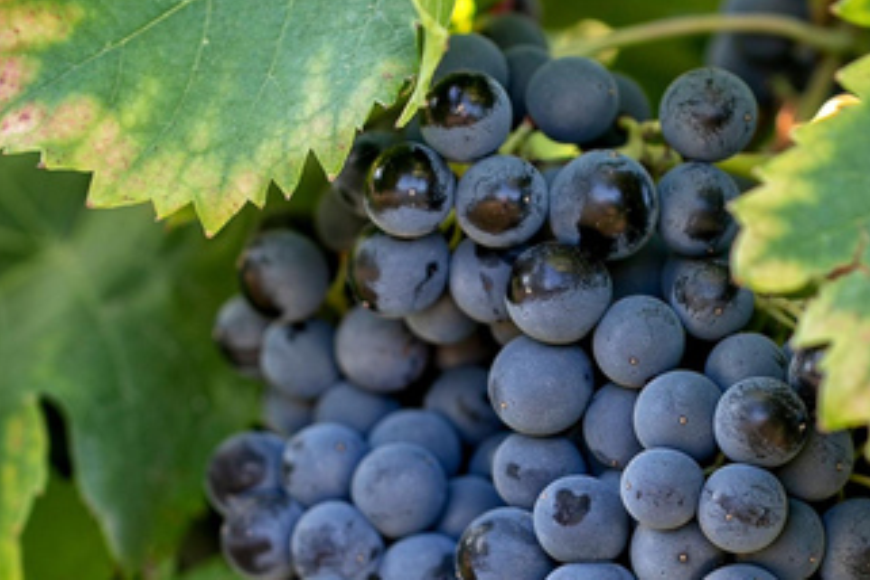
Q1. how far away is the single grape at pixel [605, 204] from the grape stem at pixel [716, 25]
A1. 7.0 centimetres

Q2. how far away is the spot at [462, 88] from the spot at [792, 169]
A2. 5.0 centimetres

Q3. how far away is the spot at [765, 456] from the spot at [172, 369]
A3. 13.2 centimetres

